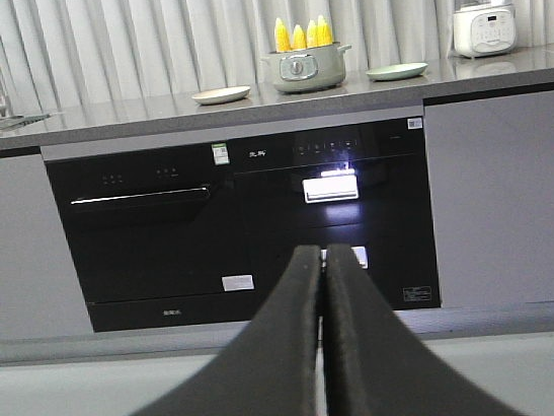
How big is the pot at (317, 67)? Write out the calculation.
True size ≈ 22.9 cm
Edge pixels: (273, 74), (344, 63)
Size in the image = √((344 - 273)² + (74 - 63)²) = 72 px
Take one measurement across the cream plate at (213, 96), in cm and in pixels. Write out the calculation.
True size ≈ 17.9 cm
Edge pixels: (194, 99), (248, 92)
Size in the image = √((248 - 194)² + (99 - 92)²) = 54 px
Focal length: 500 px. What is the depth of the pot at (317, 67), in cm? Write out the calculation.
Distance from the camera = focal length · true size / size in the image = 500 · 22.9 / 72 = 159.0 cm
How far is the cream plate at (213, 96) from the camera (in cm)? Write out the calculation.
Distance from the camera = focal length · true size / size in the image = 500 · 17.9 / 54 = 165.7 cm
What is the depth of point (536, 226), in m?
1.505
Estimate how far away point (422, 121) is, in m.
1.445
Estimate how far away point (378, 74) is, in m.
1.580
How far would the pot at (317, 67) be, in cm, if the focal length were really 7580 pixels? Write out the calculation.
Distance from the camera = focal length · true size / size in the image = 7580 · 22.9 / 72 = 2410.9 cm
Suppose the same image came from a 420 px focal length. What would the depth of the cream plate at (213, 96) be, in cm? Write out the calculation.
Distance from the camera = focal length · true size / size in the image = 420 · 17.9 / 54 = 139.2 cm
